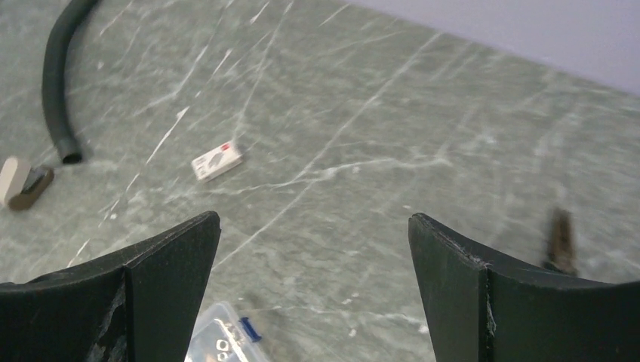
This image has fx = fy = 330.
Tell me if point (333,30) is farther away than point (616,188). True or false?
true
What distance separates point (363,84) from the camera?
Maybe 460mm.
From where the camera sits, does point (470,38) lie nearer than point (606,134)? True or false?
false
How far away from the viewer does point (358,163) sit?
417mm or so.
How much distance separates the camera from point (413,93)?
That's 447mm.
